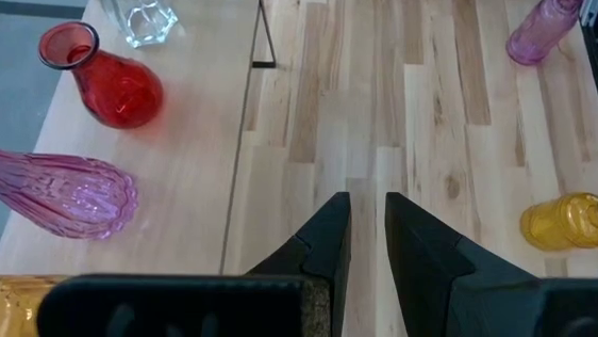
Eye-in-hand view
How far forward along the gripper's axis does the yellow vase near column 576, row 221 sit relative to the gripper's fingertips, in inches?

About 9.3 inches

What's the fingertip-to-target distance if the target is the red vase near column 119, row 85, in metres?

About 0.296 metres

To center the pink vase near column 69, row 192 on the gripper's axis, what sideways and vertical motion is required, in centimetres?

21.9 centimetres to the left, then 6.6 centimetres down

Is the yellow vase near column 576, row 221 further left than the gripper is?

No

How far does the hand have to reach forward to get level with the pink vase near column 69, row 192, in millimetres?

About 137 millimetres

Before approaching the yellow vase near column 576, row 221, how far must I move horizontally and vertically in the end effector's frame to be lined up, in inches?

10.0 inches to the right, then 6.0 inches down

